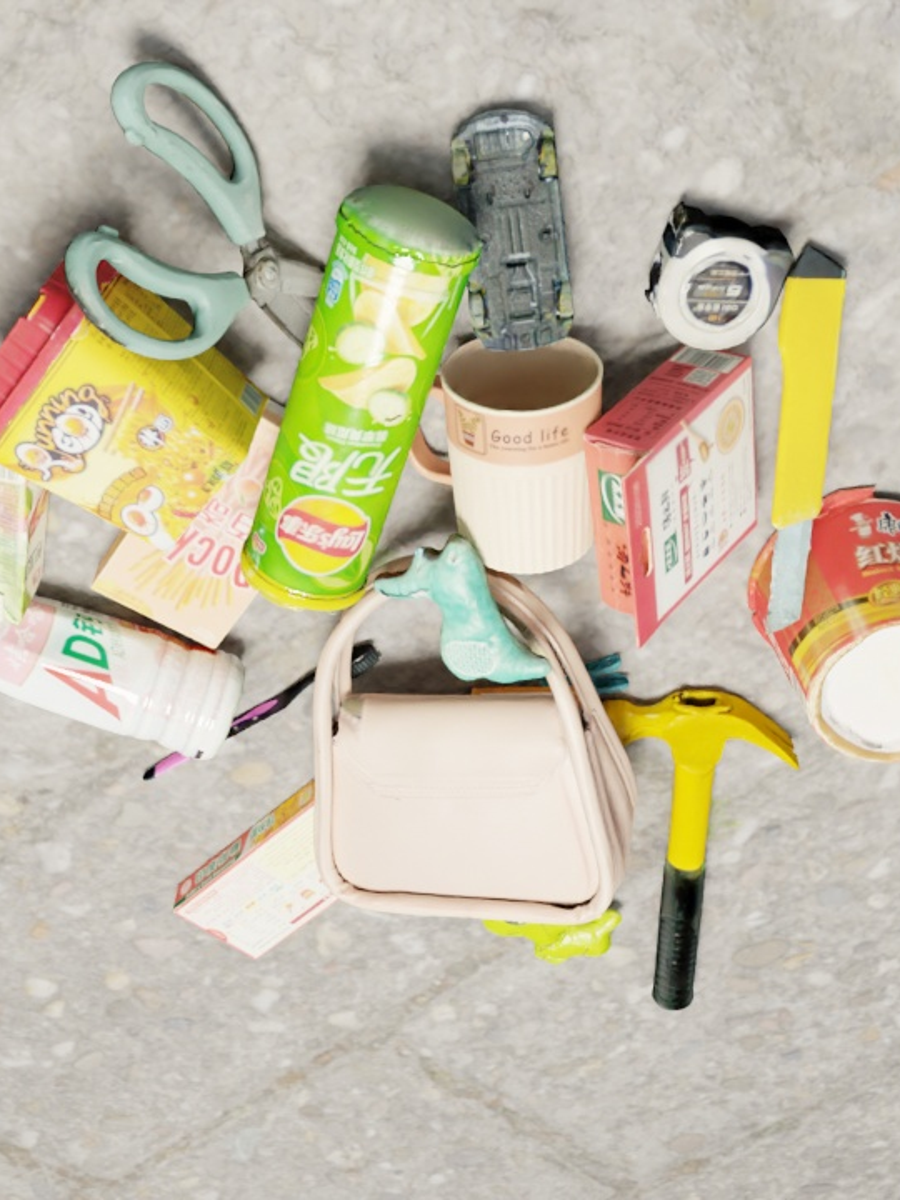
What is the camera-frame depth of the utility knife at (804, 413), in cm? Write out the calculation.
Edges: (816, 249), (777, 632)
Real size parallel to the image plane ≈ 20.9 cm
Size in the image = √((816 − 777)² + (632 − 249)²) = 385 px
Focal length ≈ 1530 px
Depth = focal length × real size / size in the image = 1530 × 20.9 / 385 = 83.1 cm
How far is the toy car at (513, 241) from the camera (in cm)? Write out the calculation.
Edges: (497, 108), (528, 349)
Real size parallel to the image plane ≈ 12.2 cm
Size in the image = √((528 − 497)² + (349 − 108)²) = 243 px
Depth = focal length × real size / size in the image = 1530 × 12.2 / 243 = 76.8 cm
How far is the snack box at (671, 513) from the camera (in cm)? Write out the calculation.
Edges: (744, 355), (639, 643)
Real size parallel to the image plane ≈ 16.3 cm
Size in the image = √((744 − 639)² + (643 − 355)²) = 307 px
Depth = focal length × real size / size in the image = 1530 × 16.3 / 307 = 81.2 cm
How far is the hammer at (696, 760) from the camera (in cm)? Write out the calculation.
Edges: (630, 697), (682, 1009)
Real size parallel to the image plane ≈ 22.0 cm
Size in the image = √((682 − 630)² + (1009 − 697)²) = 316 px
Depth = focal length × real size / size in the image = 1530 × 22.0 / 316 = 106.5 cm
